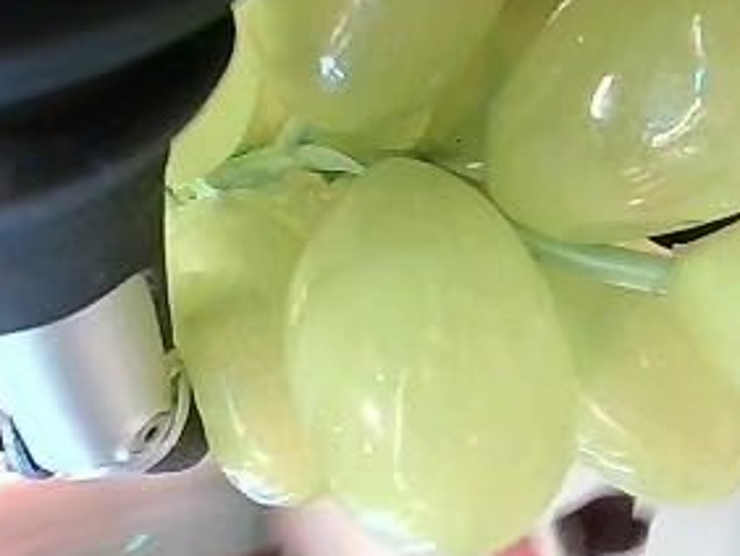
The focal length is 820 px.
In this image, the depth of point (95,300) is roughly 2.7 in.
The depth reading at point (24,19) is 1.9 in.
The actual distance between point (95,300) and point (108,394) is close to 0.6 in.
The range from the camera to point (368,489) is 3.3 in.
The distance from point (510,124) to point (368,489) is 1.7 in.
